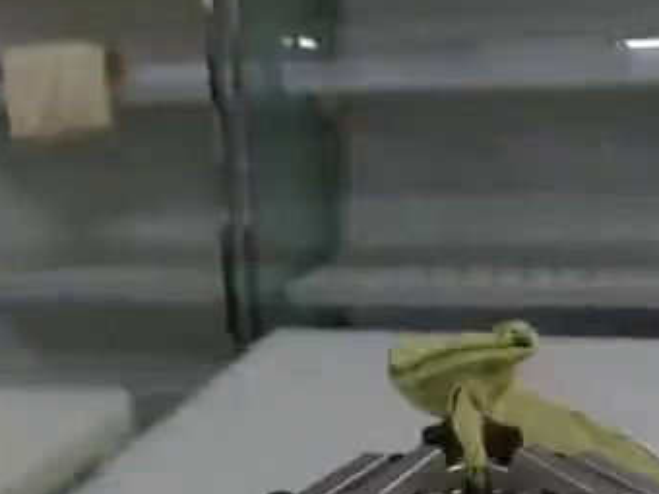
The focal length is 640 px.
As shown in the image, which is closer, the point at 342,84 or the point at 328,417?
the point at 328,417

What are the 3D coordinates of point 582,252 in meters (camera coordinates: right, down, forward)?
(0.521, 0.011, 1.258)

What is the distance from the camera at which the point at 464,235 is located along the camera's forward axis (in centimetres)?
141.6

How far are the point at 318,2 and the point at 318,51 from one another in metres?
0.097

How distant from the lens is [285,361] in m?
0.572

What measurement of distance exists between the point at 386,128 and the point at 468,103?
0.187m

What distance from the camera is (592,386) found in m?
0.460

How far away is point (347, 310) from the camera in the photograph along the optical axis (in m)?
1.482

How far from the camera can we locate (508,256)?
1.283m

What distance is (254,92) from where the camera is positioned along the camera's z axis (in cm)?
106.3

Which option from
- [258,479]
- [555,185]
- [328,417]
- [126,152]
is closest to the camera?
[258,479]

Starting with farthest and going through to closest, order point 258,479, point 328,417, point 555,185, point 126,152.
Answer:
1. point 126,152
2. point 555,185
3. point 328,417
4. point 258,479

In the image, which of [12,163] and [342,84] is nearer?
[342,84]

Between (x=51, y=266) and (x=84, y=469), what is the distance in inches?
42.13

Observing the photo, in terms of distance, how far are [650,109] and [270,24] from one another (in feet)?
2.576

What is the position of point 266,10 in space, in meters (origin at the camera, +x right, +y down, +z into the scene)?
(-0.099, -0.392, 1.112)

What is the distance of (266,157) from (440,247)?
0.476 metres

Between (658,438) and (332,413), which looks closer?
(658,438)

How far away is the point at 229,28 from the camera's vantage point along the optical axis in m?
1.010

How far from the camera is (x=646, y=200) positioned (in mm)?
1299

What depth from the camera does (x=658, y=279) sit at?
1019 millimetres

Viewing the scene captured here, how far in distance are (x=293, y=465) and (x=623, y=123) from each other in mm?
1179

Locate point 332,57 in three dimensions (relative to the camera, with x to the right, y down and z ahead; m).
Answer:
(0.013, -0.424, 1.471)
